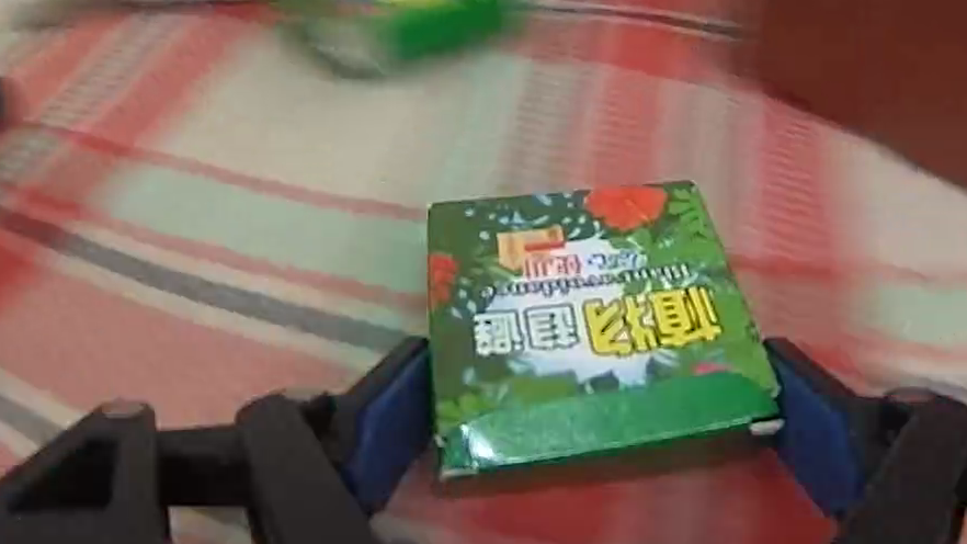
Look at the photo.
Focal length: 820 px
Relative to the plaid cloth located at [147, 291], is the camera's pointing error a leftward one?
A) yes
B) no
B

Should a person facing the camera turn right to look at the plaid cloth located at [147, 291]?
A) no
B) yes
B

